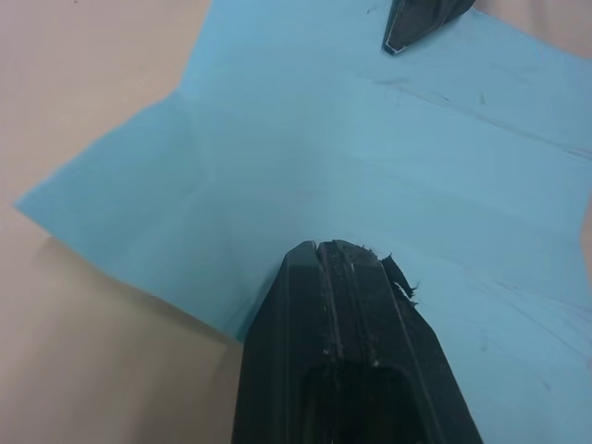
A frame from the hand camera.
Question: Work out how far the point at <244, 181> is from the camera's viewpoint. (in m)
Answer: Estimated at 0.102 meters.

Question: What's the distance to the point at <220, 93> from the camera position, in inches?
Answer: 4.4 inches or so.

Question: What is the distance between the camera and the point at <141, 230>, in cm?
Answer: Looks like 8.7 centimeters.

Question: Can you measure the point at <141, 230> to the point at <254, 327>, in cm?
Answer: Roughly 3.8 centimeters in a straight line.

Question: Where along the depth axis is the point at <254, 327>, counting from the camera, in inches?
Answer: The point at <254, 327> sits about 2.8 inches away.

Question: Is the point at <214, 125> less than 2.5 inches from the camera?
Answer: Nope.

